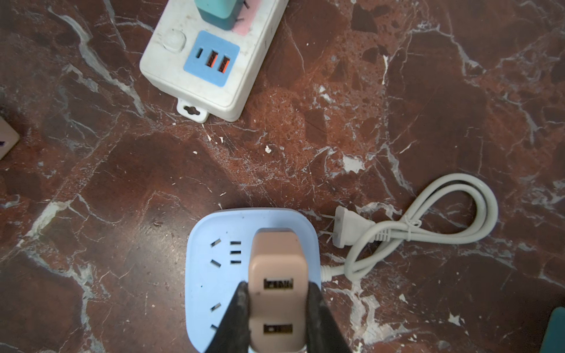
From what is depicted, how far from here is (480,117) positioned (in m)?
0.190

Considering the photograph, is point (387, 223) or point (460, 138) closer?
point (387, 223)

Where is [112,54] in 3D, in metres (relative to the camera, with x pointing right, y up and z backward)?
(-0.148, 0.105, -0.181)

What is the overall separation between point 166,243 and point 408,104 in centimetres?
25.0

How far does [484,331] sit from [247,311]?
0.776 ft

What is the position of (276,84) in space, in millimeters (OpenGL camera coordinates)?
(2, 80, -184)

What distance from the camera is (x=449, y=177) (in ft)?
0.593

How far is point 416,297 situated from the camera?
6.98 inches

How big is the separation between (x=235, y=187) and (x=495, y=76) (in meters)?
0.268

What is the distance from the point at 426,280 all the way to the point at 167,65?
0.275 m

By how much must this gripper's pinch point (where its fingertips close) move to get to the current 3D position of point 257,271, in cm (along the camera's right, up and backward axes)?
(-0.6, 1.4, 1.1)

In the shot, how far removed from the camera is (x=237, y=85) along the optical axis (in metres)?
0.152

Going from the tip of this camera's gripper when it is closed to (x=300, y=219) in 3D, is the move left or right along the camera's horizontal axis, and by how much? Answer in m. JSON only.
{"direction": "right", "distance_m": 0.020}

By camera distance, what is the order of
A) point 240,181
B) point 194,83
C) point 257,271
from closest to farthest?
point 257,271, point 194,83, point 240,181

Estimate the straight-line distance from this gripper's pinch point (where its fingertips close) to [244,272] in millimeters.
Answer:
55

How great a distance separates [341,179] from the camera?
0.594 ft

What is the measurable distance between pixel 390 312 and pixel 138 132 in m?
0.269

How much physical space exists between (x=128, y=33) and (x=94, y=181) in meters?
0.130

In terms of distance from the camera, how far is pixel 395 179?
183 mm

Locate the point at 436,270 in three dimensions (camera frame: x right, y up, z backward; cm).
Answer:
(14.6, -7.8, -18.0)

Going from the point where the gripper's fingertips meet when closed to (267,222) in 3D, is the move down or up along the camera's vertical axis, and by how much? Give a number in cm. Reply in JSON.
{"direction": "up", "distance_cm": 1.9}

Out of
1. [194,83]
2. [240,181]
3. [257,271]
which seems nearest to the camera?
[257,271]

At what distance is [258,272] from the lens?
83mm

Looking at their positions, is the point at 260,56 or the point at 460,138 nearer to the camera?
the point at 260,56

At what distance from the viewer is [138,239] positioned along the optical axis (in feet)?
0.563

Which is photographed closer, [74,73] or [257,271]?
[257,271]

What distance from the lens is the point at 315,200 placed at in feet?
0.588
